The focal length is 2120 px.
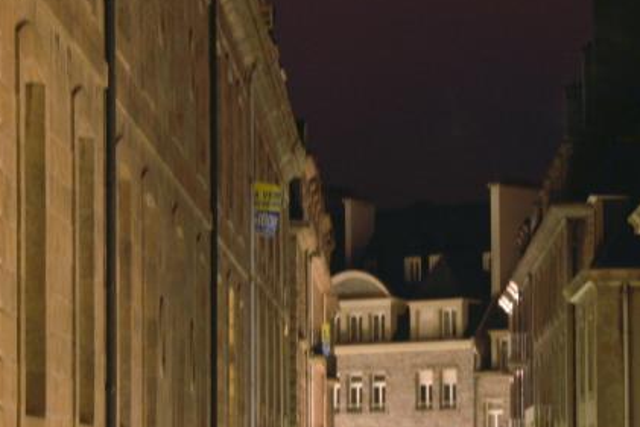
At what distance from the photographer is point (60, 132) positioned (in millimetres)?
17338

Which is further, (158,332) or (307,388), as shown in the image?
(307,388)

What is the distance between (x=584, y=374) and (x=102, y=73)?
33300mm

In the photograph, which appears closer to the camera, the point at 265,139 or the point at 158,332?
the point at 158,332

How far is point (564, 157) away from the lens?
58.7m

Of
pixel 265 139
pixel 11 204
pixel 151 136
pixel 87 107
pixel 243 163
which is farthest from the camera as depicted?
pixel 265 139

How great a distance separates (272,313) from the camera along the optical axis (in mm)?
46195

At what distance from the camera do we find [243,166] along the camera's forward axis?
3874 centimetres

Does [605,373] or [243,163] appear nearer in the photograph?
[243,163]

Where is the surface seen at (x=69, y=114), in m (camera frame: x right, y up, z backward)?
(-2.08, 0.82, -17.80)

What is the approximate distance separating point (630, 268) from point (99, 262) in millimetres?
30331

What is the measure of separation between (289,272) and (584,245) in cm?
781

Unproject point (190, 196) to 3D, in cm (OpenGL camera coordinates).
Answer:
(-173, 22, -2856)

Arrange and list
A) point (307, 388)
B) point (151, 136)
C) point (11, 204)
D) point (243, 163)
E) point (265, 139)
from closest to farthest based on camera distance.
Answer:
point (11, 204), point (151, 136), point (243, 163), point (265, 139), point (307, 388)

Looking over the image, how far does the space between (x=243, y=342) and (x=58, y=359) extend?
20.8 m

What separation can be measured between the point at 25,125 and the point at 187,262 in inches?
470

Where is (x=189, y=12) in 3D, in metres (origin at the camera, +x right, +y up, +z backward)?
(-1.77, 2.73, -29.17)

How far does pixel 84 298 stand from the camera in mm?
18743

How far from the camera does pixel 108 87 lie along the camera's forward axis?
19.9 meters

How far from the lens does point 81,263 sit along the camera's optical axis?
1866 centimetres

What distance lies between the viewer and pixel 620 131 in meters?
57.6

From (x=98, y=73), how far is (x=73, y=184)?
66.2 inches

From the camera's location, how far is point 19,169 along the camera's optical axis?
49.4 feet
